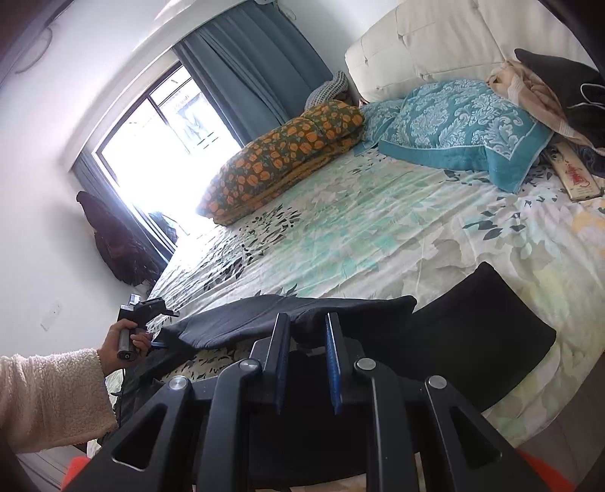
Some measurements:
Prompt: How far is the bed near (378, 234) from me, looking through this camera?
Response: 40.8 cm.

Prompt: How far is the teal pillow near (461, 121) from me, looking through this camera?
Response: 36.0 cm.

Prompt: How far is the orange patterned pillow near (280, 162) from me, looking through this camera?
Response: 100.7 cm.

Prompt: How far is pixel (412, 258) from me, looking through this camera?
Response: 30.8 cm.

